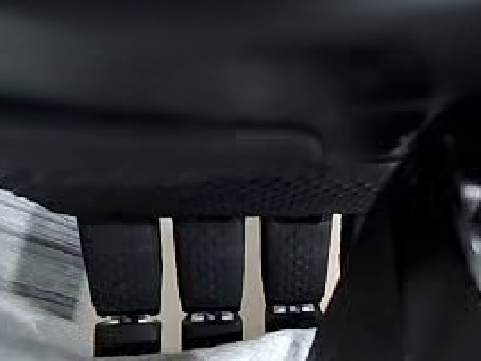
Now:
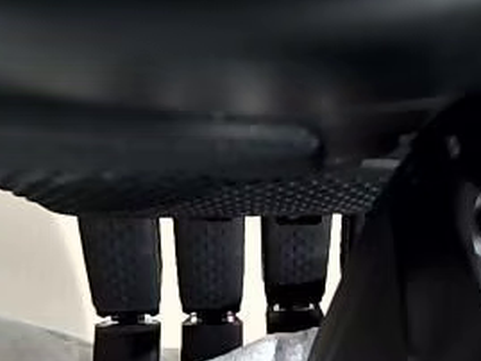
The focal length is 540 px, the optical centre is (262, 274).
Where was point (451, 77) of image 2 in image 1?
on the gripper
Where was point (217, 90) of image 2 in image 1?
on the gripper
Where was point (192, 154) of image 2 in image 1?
on the gripper
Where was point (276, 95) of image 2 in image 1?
on the gripper
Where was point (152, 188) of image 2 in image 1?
on the gripper
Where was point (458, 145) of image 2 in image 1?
on the gripper
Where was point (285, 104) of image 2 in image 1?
on the gripper
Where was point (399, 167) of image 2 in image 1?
on the gripper
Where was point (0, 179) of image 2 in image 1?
on the gripper
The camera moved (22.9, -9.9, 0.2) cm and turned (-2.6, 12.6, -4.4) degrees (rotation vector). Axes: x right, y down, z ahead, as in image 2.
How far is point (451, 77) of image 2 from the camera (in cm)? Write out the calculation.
In image 1: it moves with the camera, so can't triangulate
Estimated depth ≈ 6.0 cm
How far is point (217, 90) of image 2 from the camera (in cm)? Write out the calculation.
In image 1: it moves with the camera, so can't triangulate
Estimated depth ≈ 6.1 cm
